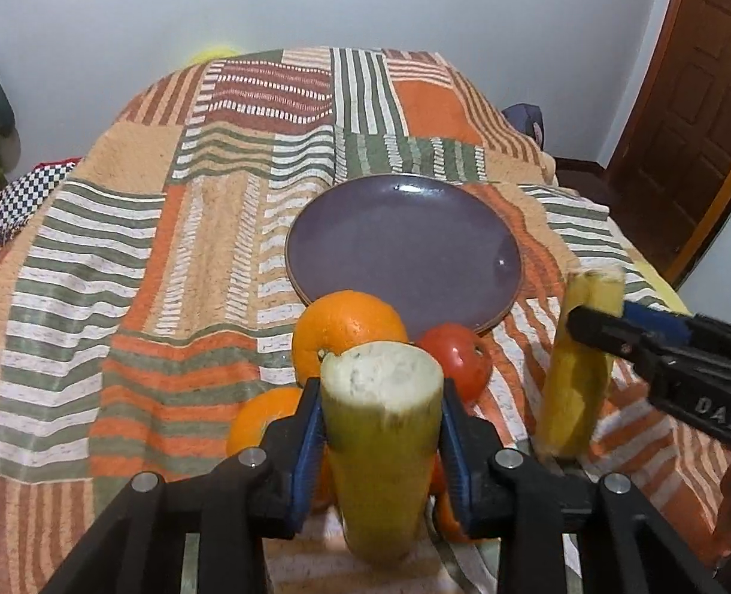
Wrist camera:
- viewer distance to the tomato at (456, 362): 19 centimeters
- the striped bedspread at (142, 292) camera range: 27 centimeters
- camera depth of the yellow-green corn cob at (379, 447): 9 centimeters
